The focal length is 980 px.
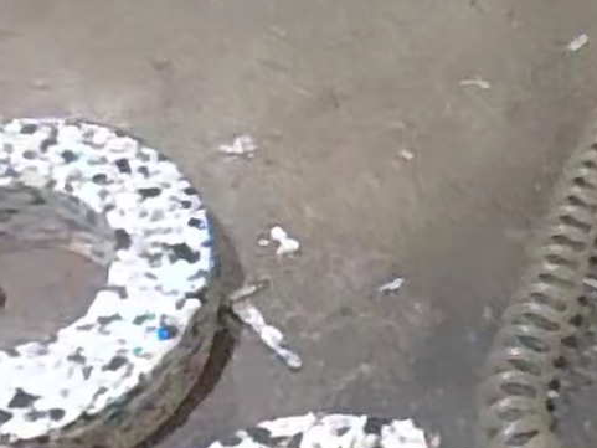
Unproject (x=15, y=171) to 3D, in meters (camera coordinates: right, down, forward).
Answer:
(-0.234, -0.044, 0.852)

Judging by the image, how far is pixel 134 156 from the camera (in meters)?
0.855

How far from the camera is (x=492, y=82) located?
1.085m

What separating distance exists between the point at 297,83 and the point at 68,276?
34.4 centimetres

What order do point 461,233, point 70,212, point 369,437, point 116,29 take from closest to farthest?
point 369,437, point 70,212, point 461,233, point 116,29

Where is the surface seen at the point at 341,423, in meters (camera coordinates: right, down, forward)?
(0.034, 0.154, 0.752)

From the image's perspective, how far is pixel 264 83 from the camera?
1081mm

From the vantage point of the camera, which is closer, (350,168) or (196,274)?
(196,274)

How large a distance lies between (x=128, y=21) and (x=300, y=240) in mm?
390

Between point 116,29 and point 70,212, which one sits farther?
point 116,29

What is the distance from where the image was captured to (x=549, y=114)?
1.054 metres

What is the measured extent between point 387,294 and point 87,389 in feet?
0.954

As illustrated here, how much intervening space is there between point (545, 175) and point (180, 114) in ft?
1.234

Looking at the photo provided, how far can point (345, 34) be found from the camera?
1.160m

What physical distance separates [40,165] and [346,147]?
0.307m

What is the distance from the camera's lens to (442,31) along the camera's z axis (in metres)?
1.182

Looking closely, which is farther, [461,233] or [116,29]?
[116,29]

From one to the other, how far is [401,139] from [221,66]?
0.741ft

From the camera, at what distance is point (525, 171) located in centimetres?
98.9

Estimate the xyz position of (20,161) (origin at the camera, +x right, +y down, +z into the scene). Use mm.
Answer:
(-232, -52, 857)

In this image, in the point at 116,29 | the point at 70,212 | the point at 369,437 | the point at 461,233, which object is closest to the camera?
the point at 369,437

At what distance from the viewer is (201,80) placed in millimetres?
1091

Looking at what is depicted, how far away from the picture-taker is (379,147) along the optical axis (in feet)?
3.318
